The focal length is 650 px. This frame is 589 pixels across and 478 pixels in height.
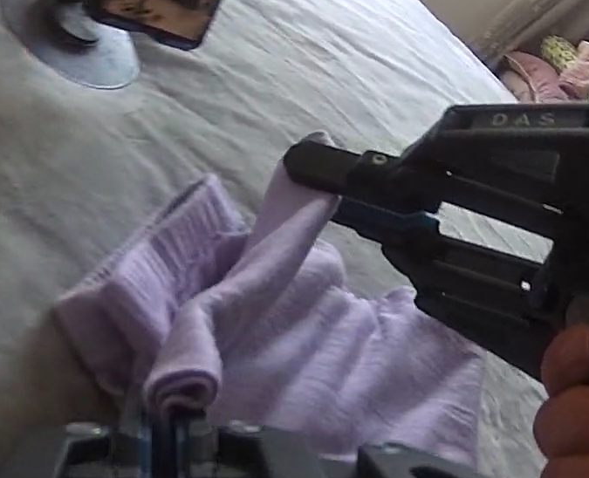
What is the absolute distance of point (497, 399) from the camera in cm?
41.0

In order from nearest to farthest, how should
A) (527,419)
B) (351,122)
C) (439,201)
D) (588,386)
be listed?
(588,386)
(439,201)
(527,419)
(351,122)

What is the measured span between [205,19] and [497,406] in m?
0.296

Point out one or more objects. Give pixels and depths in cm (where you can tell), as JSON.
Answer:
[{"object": "lilac garment", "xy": [280, 319]}, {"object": "round-based holder", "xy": [71, 40], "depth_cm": 31.2}]

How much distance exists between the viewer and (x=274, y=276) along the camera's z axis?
0.690ft

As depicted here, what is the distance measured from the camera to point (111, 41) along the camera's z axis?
0.340 m

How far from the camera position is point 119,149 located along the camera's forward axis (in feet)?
0.908

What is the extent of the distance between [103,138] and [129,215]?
0.044m

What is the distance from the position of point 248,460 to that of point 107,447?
0.92 inches

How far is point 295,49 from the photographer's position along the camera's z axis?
21.88 inches

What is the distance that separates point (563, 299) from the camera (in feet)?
0.664

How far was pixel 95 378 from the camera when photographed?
0.187 m

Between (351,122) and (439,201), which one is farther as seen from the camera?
(351,122)

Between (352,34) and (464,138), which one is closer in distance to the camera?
(464,138)

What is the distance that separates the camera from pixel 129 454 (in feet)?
0.327

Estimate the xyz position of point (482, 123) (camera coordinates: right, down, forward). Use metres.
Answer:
(0.060, -0.035, 0.197)

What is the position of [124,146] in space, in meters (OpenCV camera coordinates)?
(-0.075, -0.042, 0.282)

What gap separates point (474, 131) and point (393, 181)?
4.0 centimetres
